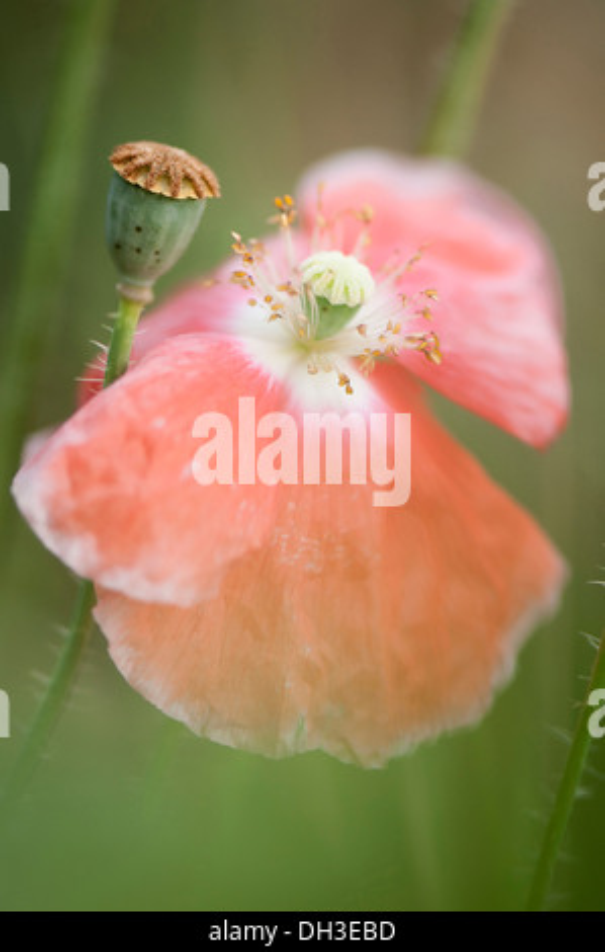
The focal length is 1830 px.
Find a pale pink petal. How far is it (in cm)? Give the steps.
Location: (351, 616)
Edge pixels: (148, 697), (545, 539)
Apparent size = sqrt((545 - 148)**2 + (697 - 539)**2) = 427 px
True size ~ 4.4 cm
Depth = focal length * true size / apparent size = 1830 * 4.4 / 427 = 18.9 cm
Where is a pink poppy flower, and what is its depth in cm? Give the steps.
Location: (324, 553)
Edge pixels: (209, 736), (452, 165)
Apparent size = sqrt((452 - 209)**2 + (736 - 165)**2) = 621 px
True size ~ 6.6 cm
Depth = focal length * true size / apparent size = 1830 * 6.6 / 621 = 19.4 cm
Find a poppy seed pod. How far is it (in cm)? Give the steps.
Location: (152, 211)
Edge pixels: (132, 298), (168, 146)
Apparent size = sqrt((168 - 132)**2 + (298 - 146)**2) = 156 px
True size ~ 1.5 cm
Depth = focal length * true size / apparent size = 1830 * 1.5 / 156 = 17.6 cm
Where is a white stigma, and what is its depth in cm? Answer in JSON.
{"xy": [338, 278], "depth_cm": 19.7}
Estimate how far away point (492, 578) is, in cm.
20.4
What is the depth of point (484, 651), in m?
0.200
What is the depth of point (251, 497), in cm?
18.4
